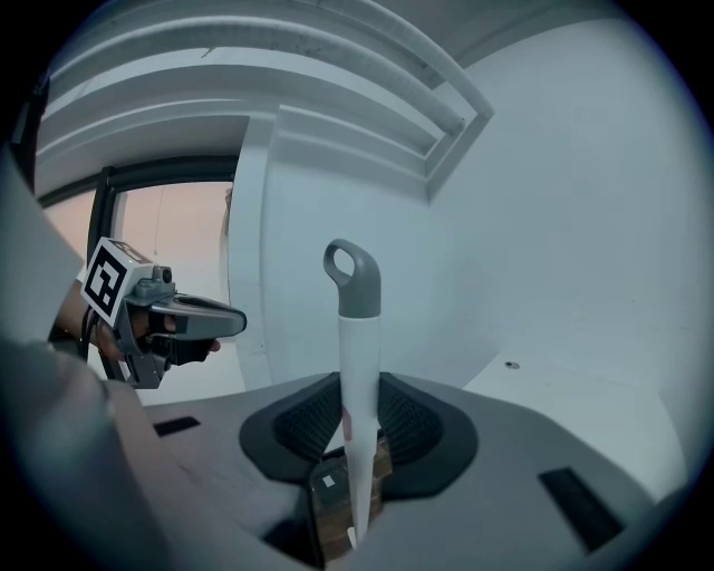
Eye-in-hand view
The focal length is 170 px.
depth of the broom located at [359, 323]
[A] 9 centimeters
[B] 13 centimeters
[C] 21 centimeters
[D] 34 centimeters
Answer: [A]
What's the as-the-crow-flies distance from the spot at [438, 338] to the broom located at [359, 323]?
[A] 107 centimeters
[B] 197 centimeters
Answer: [A]
Is the spot at [273, 204] in front of the spot at [325, 211], as seen from the camera?
[A] No
[B] Yes
Answer: [B]
The spot at [296, 232]: less than 100 centimeters from camera?
[A] Yes
[B] No
Answer: [A]
